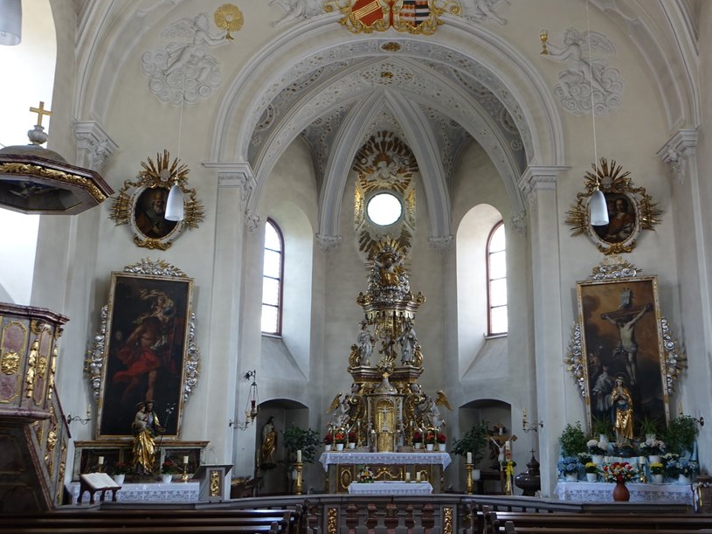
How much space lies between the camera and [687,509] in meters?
11.5

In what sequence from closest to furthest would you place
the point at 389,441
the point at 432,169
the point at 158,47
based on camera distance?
the point at 158,47 < the point at 389,441 < the point at 432,169

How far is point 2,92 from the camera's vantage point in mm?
11999

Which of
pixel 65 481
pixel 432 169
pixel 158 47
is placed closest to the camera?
pixel 65 481

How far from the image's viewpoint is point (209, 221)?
14619 millimetres

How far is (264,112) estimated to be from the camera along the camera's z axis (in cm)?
1623

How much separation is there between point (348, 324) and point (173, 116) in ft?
26.3

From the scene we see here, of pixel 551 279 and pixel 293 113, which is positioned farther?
pixel 293 113

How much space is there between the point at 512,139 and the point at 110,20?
8.11 metres

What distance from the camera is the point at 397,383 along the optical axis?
18.4 metres

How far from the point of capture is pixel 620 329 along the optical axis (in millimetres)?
13775

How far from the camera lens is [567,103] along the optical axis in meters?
15.0

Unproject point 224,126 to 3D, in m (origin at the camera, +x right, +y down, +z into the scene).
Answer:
(-2.30, -2.46, 15.07)

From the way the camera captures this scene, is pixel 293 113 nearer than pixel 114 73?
No

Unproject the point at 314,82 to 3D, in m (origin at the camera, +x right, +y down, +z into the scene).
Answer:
(-0.86, -3.79, 17.62)

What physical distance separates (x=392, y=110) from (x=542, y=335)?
8.04 metres

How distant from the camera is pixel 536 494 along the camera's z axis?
15.2 metres

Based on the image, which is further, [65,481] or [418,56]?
[418,56]

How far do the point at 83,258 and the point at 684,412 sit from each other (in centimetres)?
966

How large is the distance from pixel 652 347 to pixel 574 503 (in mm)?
3080

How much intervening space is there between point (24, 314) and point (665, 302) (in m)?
9.84

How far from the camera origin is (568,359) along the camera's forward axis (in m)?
14.0

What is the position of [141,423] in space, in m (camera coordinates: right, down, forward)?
(-3.23, 2.35, 13.22)
